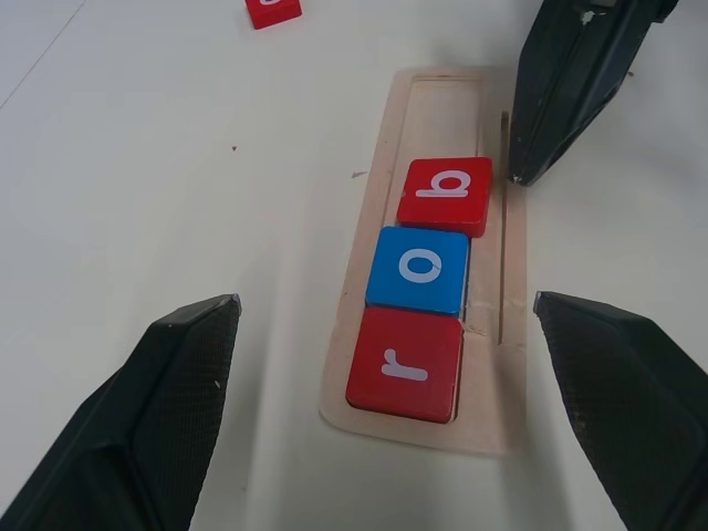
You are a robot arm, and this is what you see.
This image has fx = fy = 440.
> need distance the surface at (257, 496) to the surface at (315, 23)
about 22.9 centimeters
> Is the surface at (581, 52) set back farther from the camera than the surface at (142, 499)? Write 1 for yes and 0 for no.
1
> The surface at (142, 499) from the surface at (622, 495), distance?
about 7.6 centimeters
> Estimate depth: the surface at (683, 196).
about 14.7 centimeters
